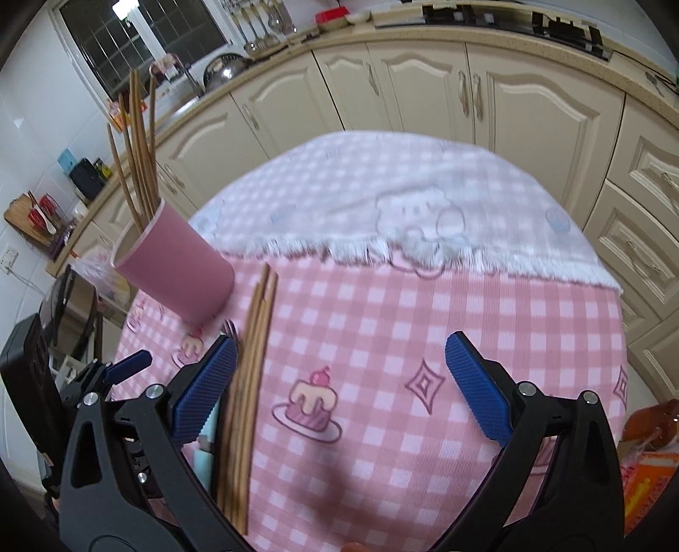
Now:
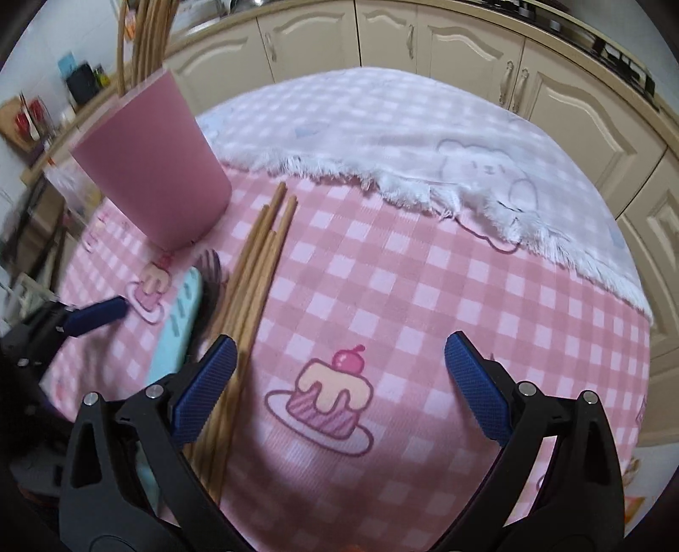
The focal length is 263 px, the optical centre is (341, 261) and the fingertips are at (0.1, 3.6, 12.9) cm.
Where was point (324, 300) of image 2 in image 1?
[301, 340]
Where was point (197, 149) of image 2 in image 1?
[203, 252]
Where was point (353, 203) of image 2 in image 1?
[315, 269]
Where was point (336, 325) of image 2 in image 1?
[311, 356]
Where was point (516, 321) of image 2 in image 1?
[443, 330]
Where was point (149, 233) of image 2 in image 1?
[181, 313]
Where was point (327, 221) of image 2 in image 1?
[299, 286]
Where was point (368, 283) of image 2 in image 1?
[328, 324]
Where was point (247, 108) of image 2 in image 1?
[235, 199]
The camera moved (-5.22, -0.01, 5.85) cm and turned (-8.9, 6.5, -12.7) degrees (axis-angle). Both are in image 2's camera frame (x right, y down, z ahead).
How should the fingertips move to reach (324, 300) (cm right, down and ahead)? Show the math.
In image 1: (301, 340)
Lens distortion: small
Corrected for the turn = (301, 340) rotated by (8.9, -6.5, 12.7) degrees = (260, 285)
Parallax in x = 260 - 324 = -64 px
Pixels from centre = 260 - 341 = -81 px
Depth = (focal length · move right - pixels from centre · move ahead) / parallax = (263 · (-5.22) - (-81) · 5.85) / (-64) = (-1372.86 - (-473.85)) / (-64) = -899.01 / (-64) = 14.0 cm
Right of the camera = (x - centre x) · depth / focal length = (324 - 341) · 14.0 / 263 = -0.9 cm
Down from the camera = (y - centre y) · depth / focal length = (300 - 261) · 14.0 / 263 = 2.1 cm
From the fingertips = (right, down, depth) - fingertips = (-0.9, 2.1, 14.0) - (0.1, 3.6, 12.9) = (-1.0, -1.5, 1.1) cm
Between the fingers? maybe
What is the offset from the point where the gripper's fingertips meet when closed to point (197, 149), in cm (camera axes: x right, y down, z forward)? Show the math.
In image 1: (203, 252)
Lens distortion: too large to triangulate
Estimated depth ≈ 13.7 cm
Right of the camera ≈ -9.1 cm
Down from the camera ≈ -7.1 cm
From the fingertips = (right, down, depth) - fingertips = (-9.1, -7.1, 13.7) - (0.1, 3.6, 12.9) = (-9.2, -10.7, 0.8) cm
Between the fingers? no
